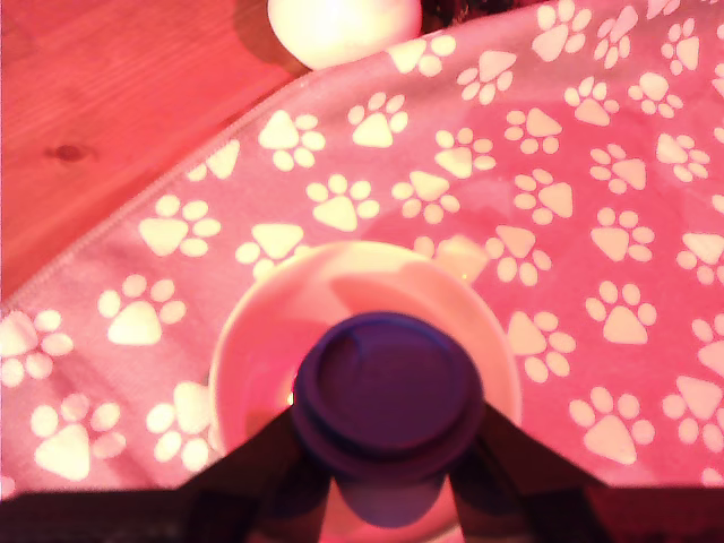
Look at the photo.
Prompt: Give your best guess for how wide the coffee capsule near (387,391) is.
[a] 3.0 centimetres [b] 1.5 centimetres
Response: [a]

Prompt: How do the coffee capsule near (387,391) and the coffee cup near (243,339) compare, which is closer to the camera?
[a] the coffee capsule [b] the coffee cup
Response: [a]

